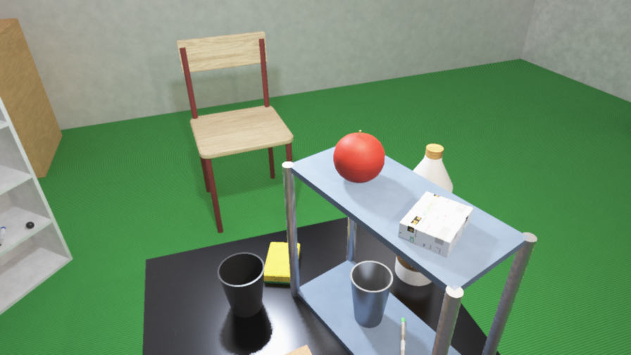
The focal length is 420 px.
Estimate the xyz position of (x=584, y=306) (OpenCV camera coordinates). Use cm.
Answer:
(109.0, 52.0, 171.2)

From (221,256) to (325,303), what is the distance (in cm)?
28.1

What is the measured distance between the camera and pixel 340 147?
2.088 ft

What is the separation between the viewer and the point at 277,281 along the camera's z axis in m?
0.91

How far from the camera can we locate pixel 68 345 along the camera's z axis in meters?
1.59

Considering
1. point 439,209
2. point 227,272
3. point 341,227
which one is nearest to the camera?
point 439,209

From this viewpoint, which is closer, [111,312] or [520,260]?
[520,260]

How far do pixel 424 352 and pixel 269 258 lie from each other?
1.229 ft

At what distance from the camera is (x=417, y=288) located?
895 mm

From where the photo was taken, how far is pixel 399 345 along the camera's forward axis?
2.521ft

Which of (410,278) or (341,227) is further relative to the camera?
(341,227)

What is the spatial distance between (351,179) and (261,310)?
37.7cm

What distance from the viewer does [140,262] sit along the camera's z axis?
6.415 feet

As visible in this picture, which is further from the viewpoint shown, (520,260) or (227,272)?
(227,272)

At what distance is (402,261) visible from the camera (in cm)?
89.0

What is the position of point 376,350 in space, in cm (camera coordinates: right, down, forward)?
(10.9, 31.1, 76.1)

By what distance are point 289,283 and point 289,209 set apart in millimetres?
228

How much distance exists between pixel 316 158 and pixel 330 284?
306 mm

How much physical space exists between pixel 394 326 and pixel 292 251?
238 millimetres

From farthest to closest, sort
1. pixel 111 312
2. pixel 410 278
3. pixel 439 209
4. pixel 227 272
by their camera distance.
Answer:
1. pixel 111 312
2. pixel 410 278
3. pixel 227 272
4. pixel 439 209

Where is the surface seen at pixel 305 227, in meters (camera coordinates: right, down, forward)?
(-0.024, 0.127, 1.066)

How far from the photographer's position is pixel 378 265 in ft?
2.59

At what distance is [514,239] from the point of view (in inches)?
21.68
